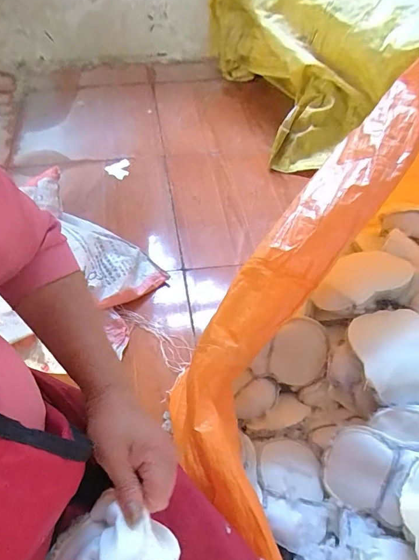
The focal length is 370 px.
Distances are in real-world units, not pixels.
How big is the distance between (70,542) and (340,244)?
542mm

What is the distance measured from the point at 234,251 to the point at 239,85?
0.98m

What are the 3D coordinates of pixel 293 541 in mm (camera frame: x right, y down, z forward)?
(136, 420, 547)

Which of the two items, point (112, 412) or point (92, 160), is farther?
point (92, 160)

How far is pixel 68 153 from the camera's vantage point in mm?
1475

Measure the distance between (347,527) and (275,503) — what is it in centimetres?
11.2

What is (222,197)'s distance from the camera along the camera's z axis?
4.497 ft

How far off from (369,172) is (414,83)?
0.17m

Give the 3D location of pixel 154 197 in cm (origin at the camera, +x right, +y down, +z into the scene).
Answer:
(-19.9, -27.2, 135.4)

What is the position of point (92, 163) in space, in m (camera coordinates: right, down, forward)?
(-0.438, -0.411, 1.424)

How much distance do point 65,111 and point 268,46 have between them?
2.580 ft

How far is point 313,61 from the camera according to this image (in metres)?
1.47

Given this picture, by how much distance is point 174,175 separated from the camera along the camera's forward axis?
1495mm

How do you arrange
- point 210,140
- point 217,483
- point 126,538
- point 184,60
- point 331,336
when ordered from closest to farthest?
point 126,538
point 217,483
point 331,336
point 210,140
point 184,60

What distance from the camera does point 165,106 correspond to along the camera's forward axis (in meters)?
1.64

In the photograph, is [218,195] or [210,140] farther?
[210,140]

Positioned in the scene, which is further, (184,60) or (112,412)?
(184,60)

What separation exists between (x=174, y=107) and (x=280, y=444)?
4.580 feet

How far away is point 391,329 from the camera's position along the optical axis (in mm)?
684

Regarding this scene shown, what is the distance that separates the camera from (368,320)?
0.71 m

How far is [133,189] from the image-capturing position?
1387mm

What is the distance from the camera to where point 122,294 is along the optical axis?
995 millimetres

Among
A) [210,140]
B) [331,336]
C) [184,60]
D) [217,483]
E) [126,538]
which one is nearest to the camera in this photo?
[126,538]
